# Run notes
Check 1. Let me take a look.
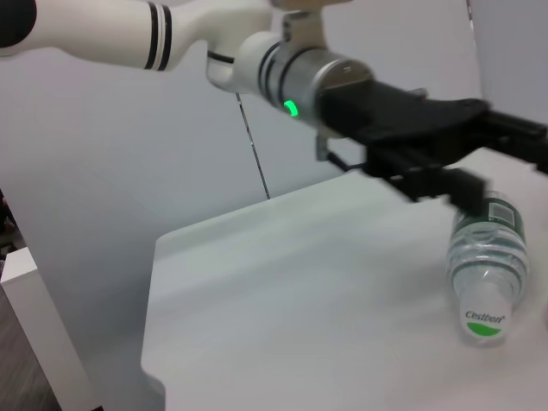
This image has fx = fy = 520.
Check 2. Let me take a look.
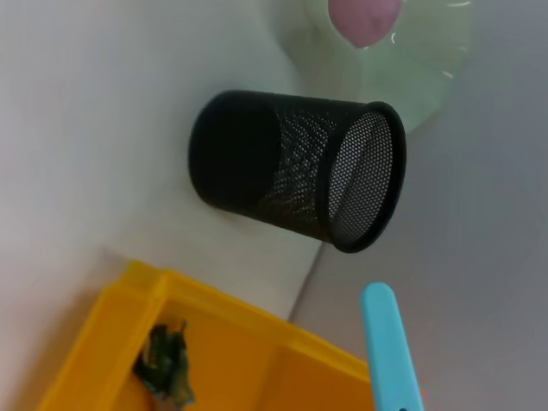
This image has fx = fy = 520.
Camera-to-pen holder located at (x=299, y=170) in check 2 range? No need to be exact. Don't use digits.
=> Twenty-seven centimetres.
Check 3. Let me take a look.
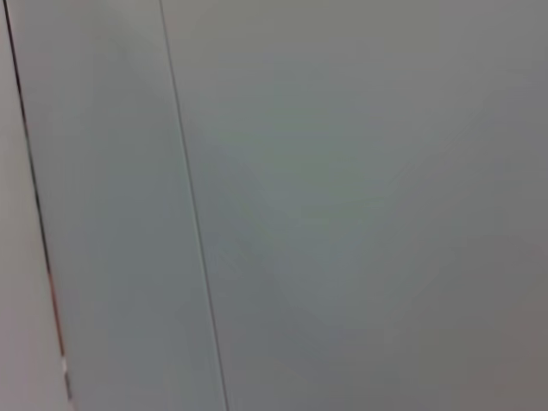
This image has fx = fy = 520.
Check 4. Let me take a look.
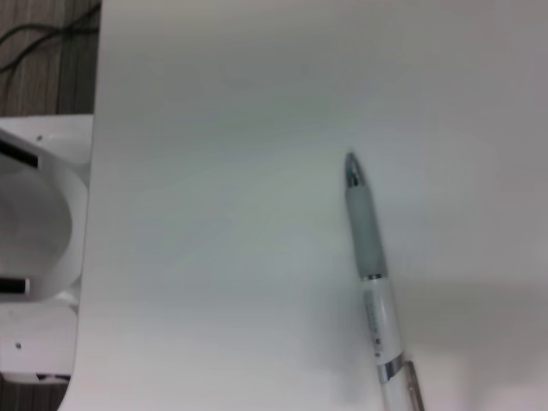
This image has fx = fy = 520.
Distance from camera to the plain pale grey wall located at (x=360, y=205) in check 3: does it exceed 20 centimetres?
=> Yes.
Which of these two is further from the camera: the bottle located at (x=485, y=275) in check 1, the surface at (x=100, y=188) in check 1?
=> The surface at (x=100, y=188) in check 1.
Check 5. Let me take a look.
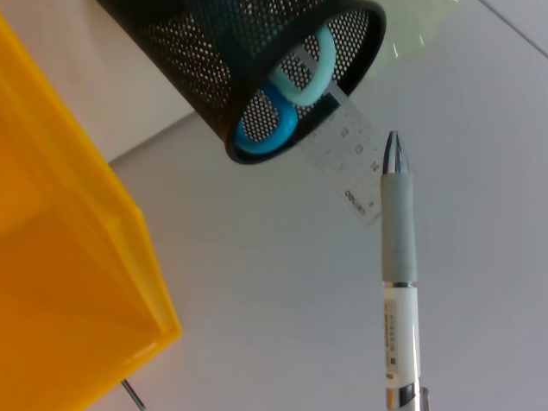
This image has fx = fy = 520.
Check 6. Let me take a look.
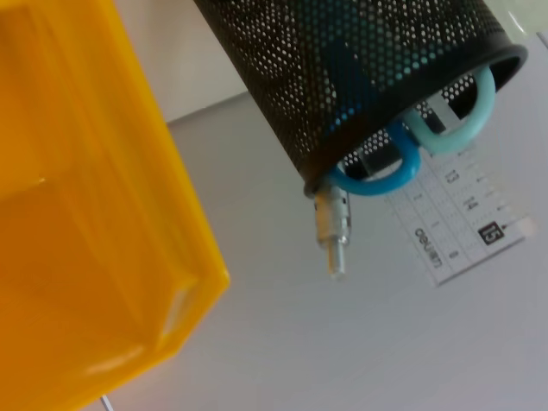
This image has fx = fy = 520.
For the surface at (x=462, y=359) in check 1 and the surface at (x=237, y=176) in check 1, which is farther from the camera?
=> The surface at (x=237, y=176) in check 1.
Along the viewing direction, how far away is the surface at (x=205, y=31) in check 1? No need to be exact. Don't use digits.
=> Forty-nine centimetres.
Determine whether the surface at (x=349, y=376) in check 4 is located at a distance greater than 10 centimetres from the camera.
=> Yes.
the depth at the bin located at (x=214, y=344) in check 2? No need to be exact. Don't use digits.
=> Thirty-seven centimetres.
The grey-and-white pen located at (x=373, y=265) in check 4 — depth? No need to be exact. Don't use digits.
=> Twenty-two centimetres.
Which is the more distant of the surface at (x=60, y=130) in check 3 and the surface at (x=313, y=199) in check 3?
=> The surface at (x=60, y=130) in check 3.
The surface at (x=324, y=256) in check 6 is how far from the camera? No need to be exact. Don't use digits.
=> Thirty-one centimetres.
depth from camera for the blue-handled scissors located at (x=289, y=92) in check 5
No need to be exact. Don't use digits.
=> Eighteen centimetres.
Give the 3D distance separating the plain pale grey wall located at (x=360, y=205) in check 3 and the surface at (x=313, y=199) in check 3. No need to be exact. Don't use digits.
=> Four centimetres.
